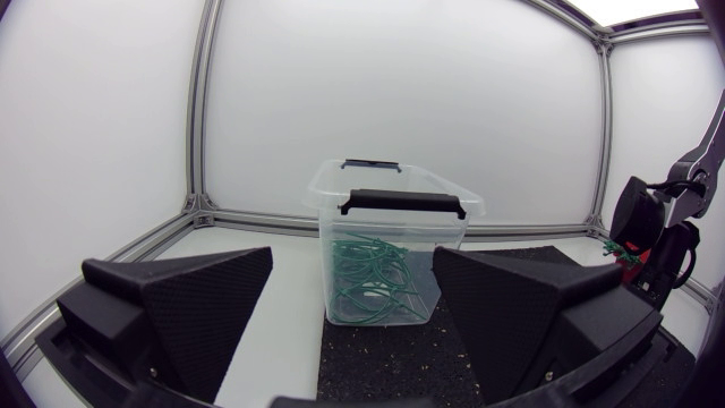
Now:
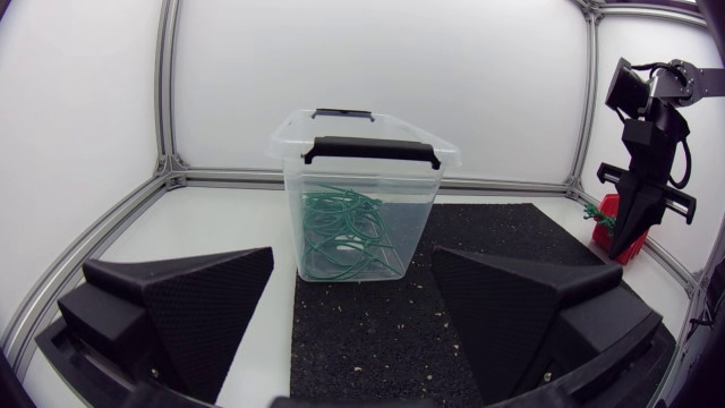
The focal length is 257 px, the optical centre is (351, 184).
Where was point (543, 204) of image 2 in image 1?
[564, 246]
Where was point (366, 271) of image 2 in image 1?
[392, 316]
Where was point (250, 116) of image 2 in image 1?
[280, 163]
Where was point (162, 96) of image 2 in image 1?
[194, 137]
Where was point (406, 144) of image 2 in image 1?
[434, 197]
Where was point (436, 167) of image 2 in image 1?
[462, 217]
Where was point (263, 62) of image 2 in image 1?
[293, 111]
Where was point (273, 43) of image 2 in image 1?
[303, 93]
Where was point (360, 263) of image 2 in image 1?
[387, 309]
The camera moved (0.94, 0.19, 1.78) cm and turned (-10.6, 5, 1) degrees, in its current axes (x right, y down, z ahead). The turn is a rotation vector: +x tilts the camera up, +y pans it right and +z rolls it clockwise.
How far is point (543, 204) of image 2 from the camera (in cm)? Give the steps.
Same point in image 1: (564, 246)
Lens distortion: too large to triangulate
Depth ≈ 63.4 cm
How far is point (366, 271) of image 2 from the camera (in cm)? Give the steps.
Same point in image 1: (392, 316)
Lens distortion: too large to triangulate
Depth ≈ 29.7 cm
